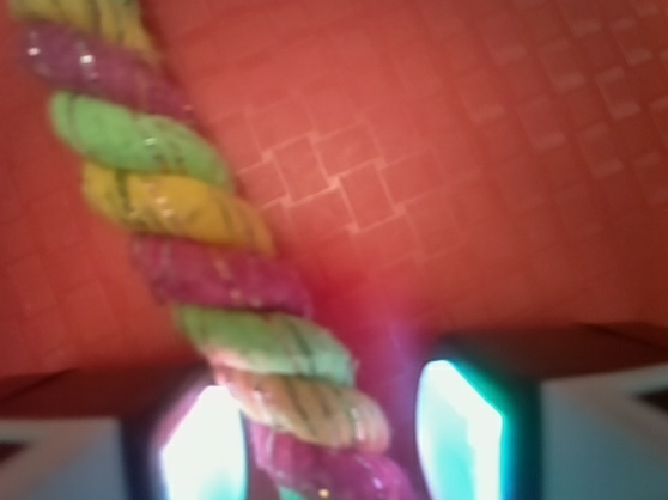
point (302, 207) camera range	6.5 centimeters
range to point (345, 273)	6.5 centimeters
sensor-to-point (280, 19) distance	6.5 centimeters
